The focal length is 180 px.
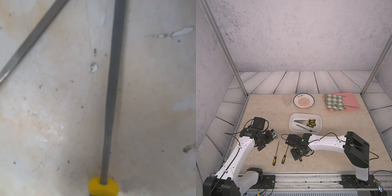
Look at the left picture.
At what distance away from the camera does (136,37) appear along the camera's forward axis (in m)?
0.092

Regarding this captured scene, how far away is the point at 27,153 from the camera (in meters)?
0.107

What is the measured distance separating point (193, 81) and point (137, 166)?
51 mm

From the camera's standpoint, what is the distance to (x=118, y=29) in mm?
91

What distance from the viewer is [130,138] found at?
0.333 ft

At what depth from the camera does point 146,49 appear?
0.303 ft

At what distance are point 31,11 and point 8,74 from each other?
0.032 meters

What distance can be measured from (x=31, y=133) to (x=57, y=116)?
1.9 cm

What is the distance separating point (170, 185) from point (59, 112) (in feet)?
0.243

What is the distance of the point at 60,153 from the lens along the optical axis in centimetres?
10.6

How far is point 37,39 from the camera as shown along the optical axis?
0.307 ft

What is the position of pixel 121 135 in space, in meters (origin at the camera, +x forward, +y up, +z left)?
(0.102, -0.020, -0.012)

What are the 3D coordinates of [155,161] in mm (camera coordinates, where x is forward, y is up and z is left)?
(103, -33, -32)

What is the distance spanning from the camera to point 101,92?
0.097 m

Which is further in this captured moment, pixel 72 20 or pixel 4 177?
pixel 4 177

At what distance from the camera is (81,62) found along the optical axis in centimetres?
9.5

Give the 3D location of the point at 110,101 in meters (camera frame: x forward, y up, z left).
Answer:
(0.098, -0.002, -0.006)

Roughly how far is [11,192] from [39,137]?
0.145ft

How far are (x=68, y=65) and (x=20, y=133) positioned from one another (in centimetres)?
4.8
